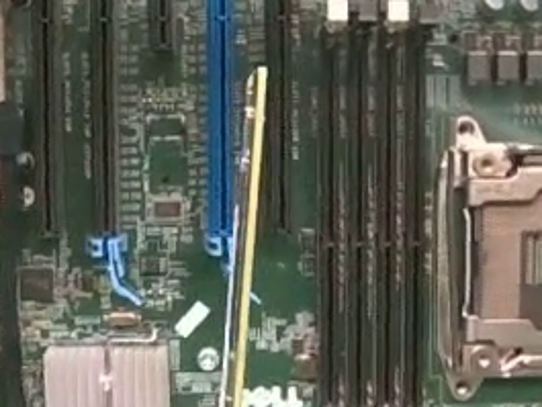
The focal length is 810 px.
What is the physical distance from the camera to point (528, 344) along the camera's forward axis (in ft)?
0.99

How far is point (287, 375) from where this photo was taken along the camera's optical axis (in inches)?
11.72

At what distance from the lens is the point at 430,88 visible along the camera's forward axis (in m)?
0.29

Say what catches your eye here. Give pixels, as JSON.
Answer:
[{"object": "ram", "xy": [244, 279]}]

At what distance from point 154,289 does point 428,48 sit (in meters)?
0.13

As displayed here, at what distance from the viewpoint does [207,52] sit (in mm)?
280

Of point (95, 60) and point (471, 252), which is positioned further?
point (471, 252)

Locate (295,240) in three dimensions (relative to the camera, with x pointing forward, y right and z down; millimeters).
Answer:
(294, 8, 13)

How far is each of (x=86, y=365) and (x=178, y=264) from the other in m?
0.05

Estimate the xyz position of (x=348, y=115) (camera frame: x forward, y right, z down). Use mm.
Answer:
(290, 27, -31)

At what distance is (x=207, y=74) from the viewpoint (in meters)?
0.29

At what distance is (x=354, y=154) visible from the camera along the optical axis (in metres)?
0.29

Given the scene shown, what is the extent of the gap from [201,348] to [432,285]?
0.09 metres

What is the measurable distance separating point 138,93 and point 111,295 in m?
0.07

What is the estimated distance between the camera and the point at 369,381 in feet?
0.98

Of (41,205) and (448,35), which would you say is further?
(448,35)

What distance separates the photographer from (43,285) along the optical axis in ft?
0.94
